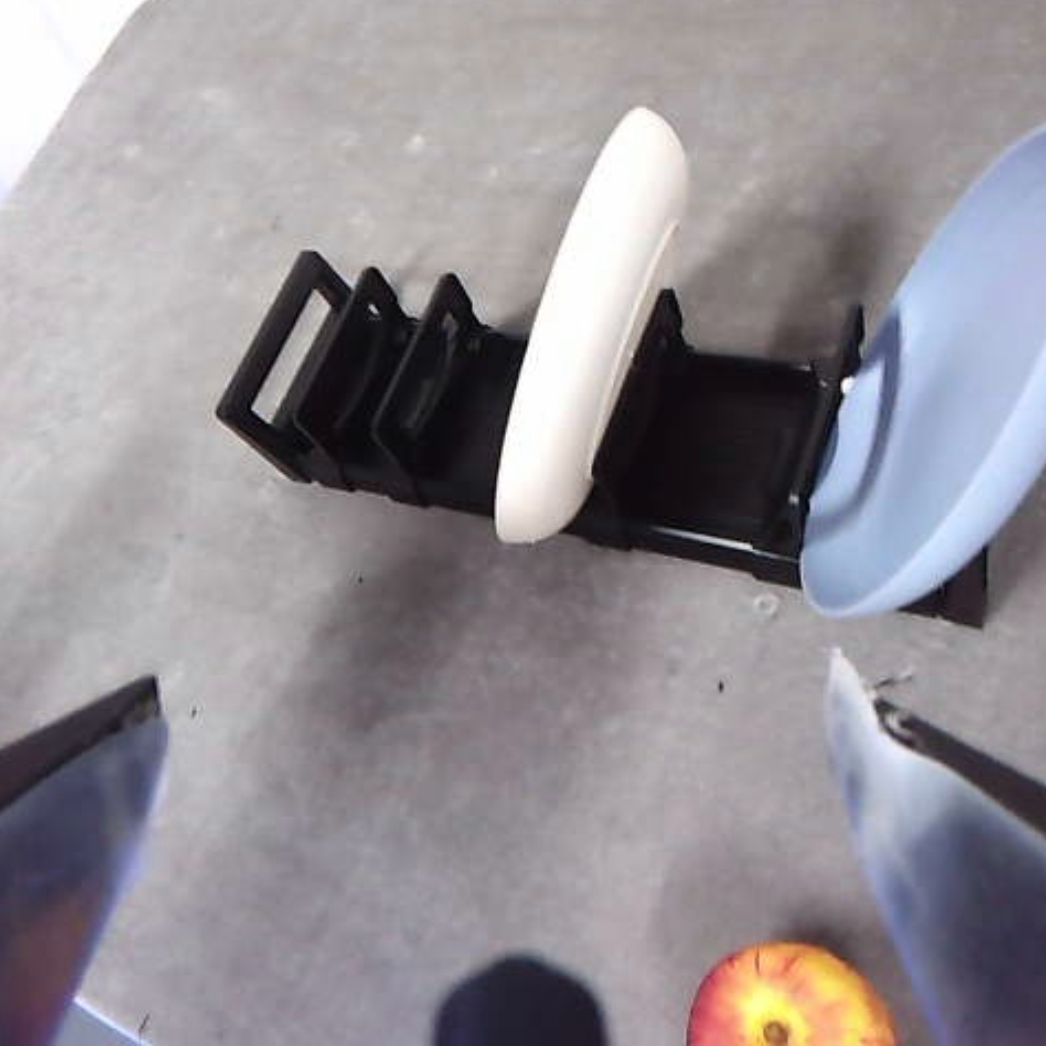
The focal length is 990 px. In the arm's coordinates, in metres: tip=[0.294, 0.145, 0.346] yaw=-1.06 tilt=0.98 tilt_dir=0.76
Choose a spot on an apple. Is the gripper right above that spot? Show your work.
Apple: pixel (791, 1000)
Where the gripper would land: (765, 982)
Error right in the image ≈ 0.007 m
Error up in the image ≈ -0.005 m
Image right, in the arm's axes = (cos(yaw), sin(yaw)) = (cos(-1.06), sin(-1.06)) = (0.489, -0.872)
Image up, in the arm's axes = (-sin(yaw), cos(yaw)) = (0.872, 0.489)
Move = error right × image right + error up × image up = 0.007 × (0.489, -0.872) + (-0.005) × (0.872, 0.489) = (-0.001, -0.009) m
New position = tip + move = (0.294, 0.145) + (-0.001, -0.009) = (0.293, 0.136) m
Length of the move = √((-0.001)² + (-0.009)²) = 0.009 m
Lined up (within 0.02 m)? 0.009 < 0.02, so yes
